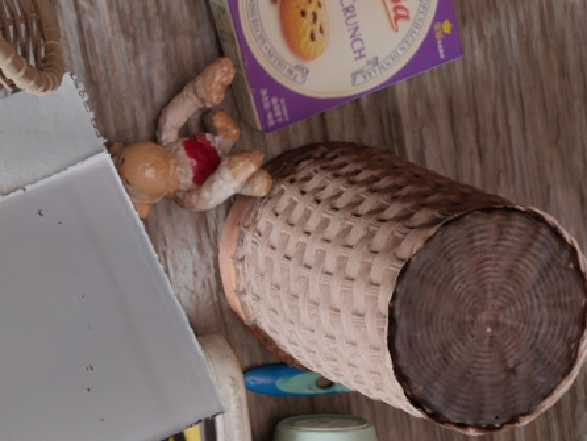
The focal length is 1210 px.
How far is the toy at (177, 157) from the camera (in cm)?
73.1
